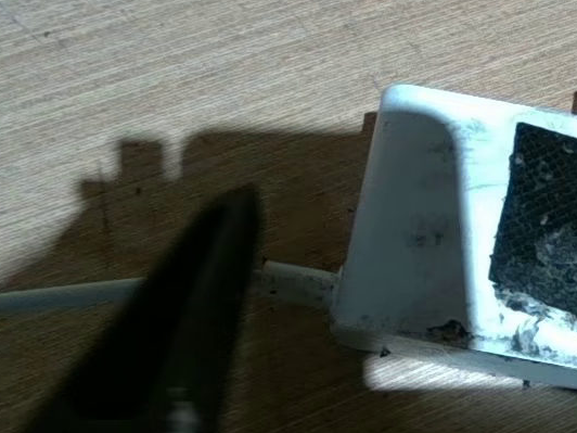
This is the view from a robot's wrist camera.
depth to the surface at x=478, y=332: 9.9 cm.
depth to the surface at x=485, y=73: 14.6 cm.
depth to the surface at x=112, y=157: 14.8 cm.
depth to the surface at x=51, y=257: 14.4 cm.
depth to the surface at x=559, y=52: 14.9 cm.
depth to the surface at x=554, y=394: 13.1 cm.
